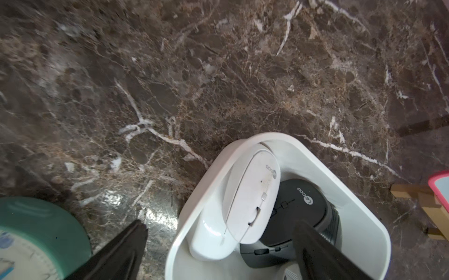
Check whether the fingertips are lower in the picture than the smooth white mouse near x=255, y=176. Yes.
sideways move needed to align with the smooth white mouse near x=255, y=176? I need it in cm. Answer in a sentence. To line the gripper up with the smooth white mouse, it needs to move 3.2 centimetres to the right.
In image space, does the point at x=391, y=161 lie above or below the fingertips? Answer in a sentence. The point at x=391, y=161 appears above the fingertips in the picture.
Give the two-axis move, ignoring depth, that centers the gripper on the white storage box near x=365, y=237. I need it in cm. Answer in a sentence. In the plane normal to the approach direction, the tool must move to align with the white storage box by 17.6 centimetres to the right and 9.5 centimetres down.
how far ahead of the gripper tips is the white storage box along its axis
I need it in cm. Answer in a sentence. Depth-wise, along the approach, the white storage box lies in front of the fingers by 5.6 centimetres.
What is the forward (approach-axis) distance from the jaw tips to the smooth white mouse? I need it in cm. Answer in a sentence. The approach depth from the fingertips to the smooth white mouse is about 5.1 centimetres.
